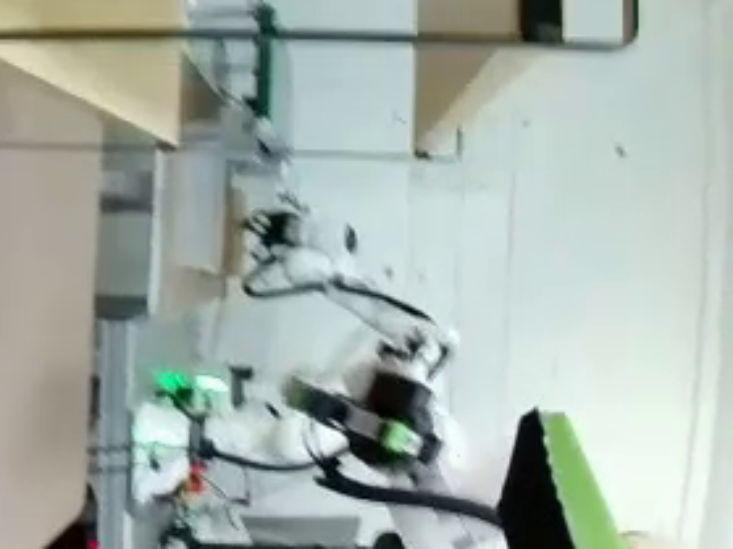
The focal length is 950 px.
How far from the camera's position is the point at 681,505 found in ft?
12.732

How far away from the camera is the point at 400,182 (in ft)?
13.174

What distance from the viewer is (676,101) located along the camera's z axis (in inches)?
156.49

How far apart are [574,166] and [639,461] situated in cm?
128.2

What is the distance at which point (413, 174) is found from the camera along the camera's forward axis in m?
4.011

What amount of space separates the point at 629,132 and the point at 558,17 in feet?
12.890

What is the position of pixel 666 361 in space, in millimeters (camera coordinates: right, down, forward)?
(1287, 377, 3932)

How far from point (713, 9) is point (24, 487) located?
12.857 ft

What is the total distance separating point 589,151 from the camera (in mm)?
3989

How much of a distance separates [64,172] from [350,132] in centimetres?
304.9

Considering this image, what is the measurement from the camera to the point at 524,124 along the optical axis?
4001 millimetres

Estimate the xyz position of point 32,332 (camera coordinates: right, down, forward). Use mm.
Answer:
(-304, 56, 831)

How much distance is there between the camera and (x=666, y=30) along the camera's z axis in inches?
157.20

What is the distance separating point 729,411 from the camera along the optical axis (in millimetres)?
3672

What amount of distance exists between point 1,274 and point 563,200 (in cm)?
345.3

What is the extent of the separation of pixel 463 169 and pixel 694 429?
149.9 cm

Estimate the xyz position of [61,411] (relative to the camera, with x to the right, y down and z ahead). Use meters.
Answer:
(-0.309, 0.144, 0.932)

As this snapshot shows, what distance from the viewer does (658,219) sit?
13.004 feet
